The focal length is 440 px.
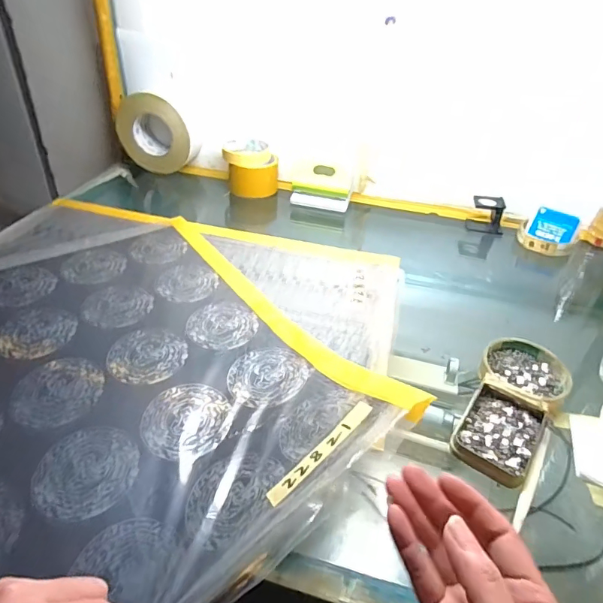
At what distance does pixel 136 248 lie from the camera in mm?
610

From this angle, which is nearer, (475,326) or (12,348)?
(12,348)

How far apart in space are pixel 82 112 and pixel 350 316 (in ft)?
2.574

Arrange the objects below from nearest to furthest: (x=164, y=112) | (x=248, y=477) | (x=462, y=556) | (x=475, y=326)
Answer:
1. (x=462, y=556)
2. (x=248, y=477)
3. (x=164, y=112)
4. (x=475, y=326)

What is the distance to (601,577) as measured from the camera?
0.493 m

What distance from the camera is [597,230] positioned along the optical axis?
0.717 metres

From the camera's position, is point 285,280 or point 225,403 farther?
point 285,280

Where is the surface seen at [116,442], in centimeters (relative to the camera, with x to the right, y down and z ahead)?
(-15.8, 12.0, 37.6)

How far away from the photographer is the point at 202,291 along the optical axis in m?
0.542

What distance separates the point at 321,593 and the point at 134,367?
262mm

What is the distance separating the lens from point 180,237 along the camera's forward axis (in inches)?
25.03

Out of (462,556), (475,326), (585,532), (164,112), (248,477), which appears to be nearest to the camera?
(462,556)

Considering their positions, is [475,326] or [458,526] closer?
[458,526]

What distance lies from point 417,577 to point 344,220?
651 mm

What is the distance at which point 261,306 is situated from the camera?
1.724 ft

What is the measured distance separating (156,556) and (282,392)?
6.44 inches

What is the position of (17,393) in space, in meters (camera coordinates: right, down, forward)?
(-0.266, 0.086, 0.409)

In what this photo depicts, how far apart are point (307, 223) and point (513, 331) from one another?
443 mm

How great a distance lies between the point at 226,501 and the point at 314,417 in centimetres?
9.5

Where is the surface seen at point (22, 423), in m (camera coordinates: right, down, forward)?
(-0.244, 0.107, 0.382)

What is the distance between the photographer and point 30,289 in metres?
0.525

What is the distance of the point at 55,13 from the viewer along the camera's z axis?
0.833 m

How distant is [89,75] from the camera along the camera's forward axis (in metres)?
0.879
